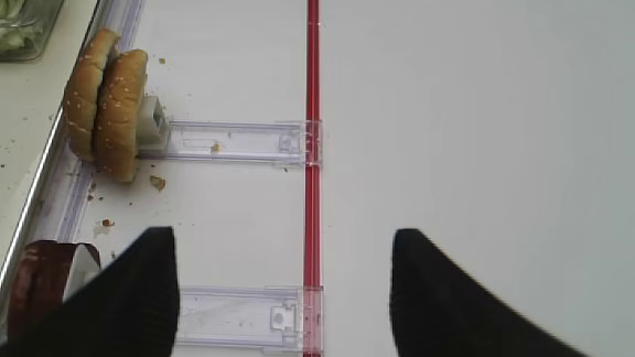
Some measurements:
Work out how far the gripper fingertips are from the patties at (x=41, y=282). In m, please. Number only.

0.215

